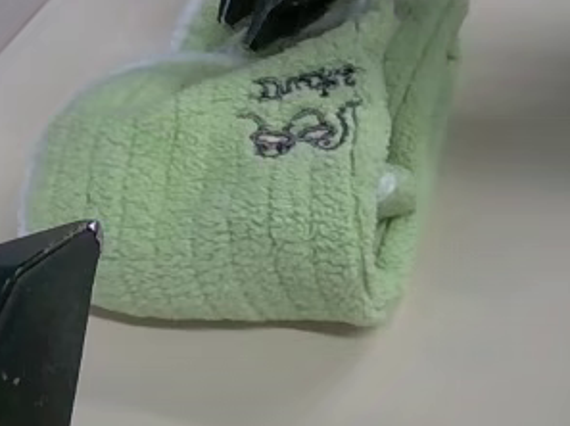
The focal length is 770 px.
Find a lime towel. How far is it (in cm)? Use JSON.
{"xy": [258, 187], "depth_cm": 22.9}
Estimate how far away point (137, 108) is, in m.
0.254
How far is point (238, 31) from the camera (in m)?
0.302
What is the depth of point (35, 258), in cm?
8.1
